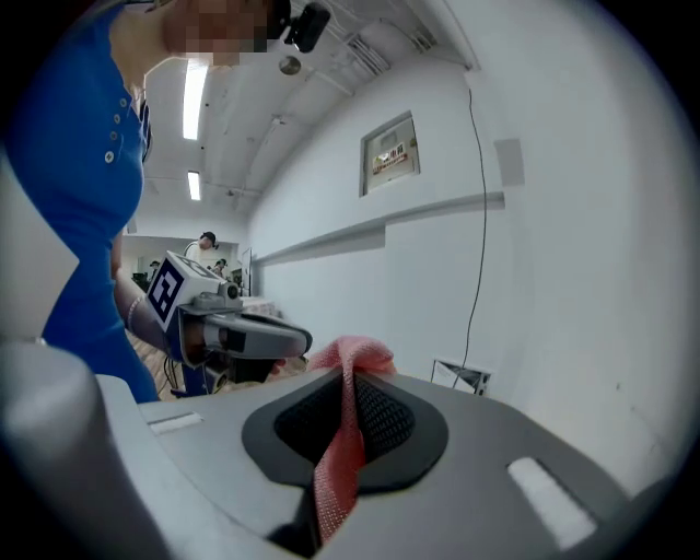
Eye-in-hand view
Does the camera see the spot at pixel (497, 235) from a shorter distance than the spot at pixel (412, 343)? (yes/no)
yes

The spot at pixel (418, 261) closer than the spot at pixel (351, 200)? (yes/no)
yes

How far apart, point to point, are the spot at pixel (354, 377) and the spot at pixel (330, 182) (cm)?
The segment joining the spot at pixel (354, 377) and the spot at pixel (330, 182) has a length of 161.0 cm.

Using depth, how far is the spot at pixel (351, 200) from the spot at pixel (418, 261) (cm)?
The spot at pixel (351, 200) and the spot at pixel (418, 261) are 69.1 cm apart.

depth from camera for the spot at pixel (321, 288)
(in cm)
The distance between the lens and the spot at pixel (321, 288) is 168.1 cm.

